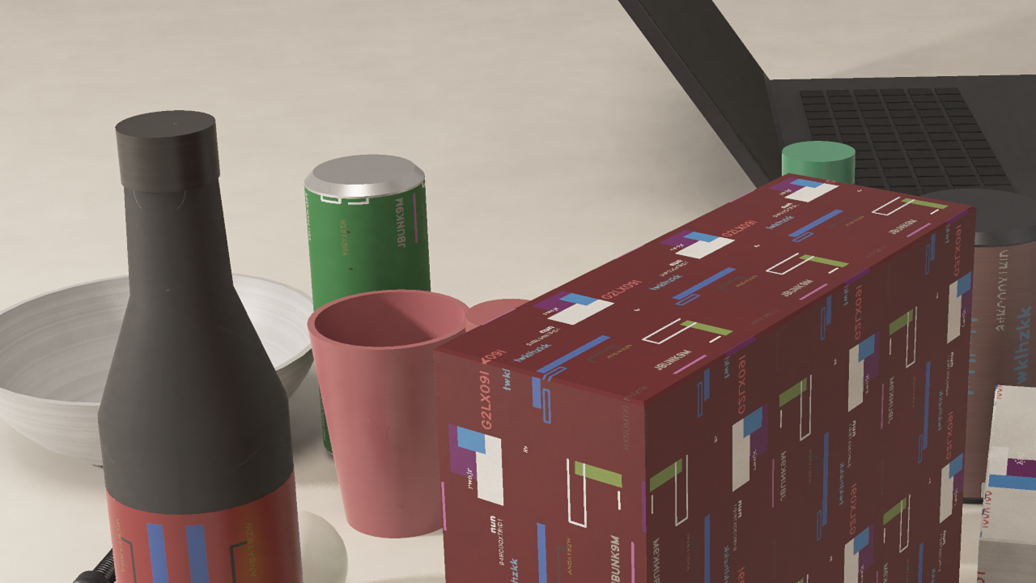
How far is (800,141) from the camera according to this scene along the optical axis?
1.34 metres

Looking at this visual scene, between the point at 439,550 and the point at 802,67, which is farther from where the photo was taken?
the point at 802,67

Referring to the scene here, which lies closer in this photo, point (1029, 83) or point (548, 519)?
point (548, 519)

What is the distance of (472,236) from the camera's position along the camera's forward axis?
1.22 metres

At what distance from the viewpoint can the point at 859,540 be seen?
558 mm

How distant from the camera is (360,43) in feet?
5.54

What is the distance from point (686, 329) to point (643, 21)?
0.66m

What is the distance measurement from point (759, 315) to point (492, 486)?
3.08 inches

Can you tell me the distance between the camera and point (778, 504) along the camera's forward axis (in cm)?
51.6

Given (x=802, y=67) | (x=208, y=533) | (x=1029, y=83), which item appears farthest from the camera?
(x=802, y=67)

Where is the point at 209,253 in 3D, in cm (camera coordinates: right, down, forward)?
(-9.4, -1.2, 61.9)

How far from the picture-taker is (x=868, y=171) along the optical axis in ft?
4.17

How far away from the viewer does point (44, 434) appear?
0.89 meters

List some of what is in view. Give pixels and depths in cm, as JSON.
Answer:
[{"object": "cup", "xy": [384, 404], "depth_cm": 82.8}, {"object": "laptop", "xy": [857, 112], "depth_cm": 139.4}]

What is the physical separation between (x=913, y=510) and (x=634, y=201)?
700mm

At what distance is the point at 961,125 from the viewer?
1.36 metres

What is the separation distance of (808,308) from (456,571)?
110 mm

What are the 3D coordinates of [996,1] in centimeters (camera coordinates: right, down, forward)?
(41.1, -24.9, 175.3)
